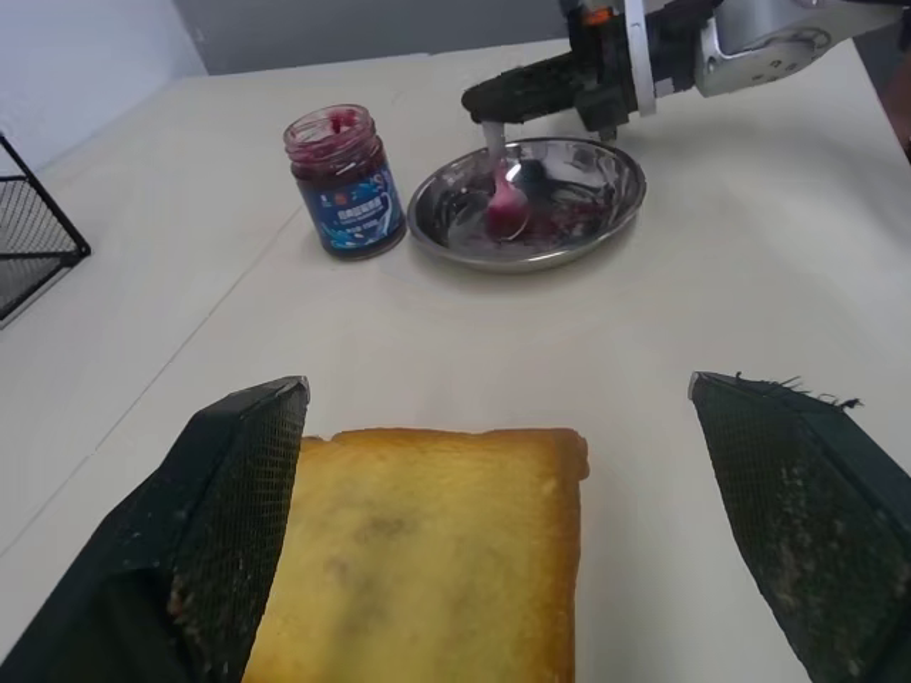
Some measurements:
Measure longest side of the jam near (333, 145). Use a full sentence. The true length of the jam near (333, 145), not its pixel size, is 0.089 meters.
